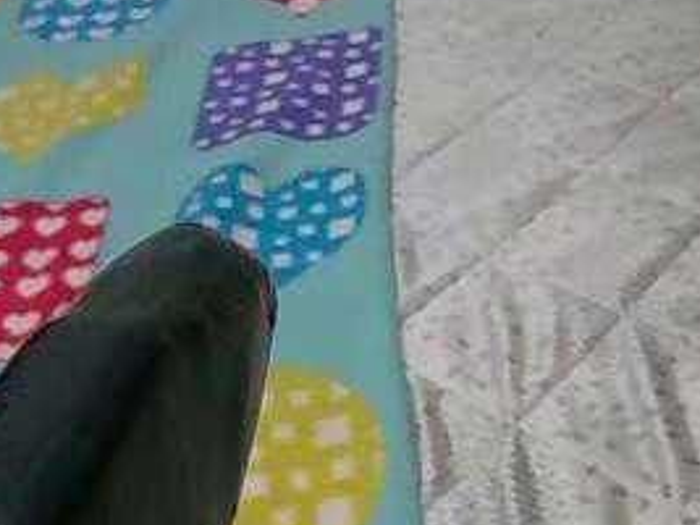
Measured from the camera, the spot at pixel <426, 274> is 63.8 centimetres away.
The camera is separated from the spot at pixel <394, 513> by 51.3 centimetres.
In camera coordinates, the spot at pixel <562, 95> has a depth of 74.8 centimetres.
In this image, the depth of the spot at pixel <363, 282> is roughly 63.5 centimetres.
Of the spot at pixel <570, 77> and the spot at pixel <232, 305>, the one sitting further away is the spot at pixel <570, 77>.
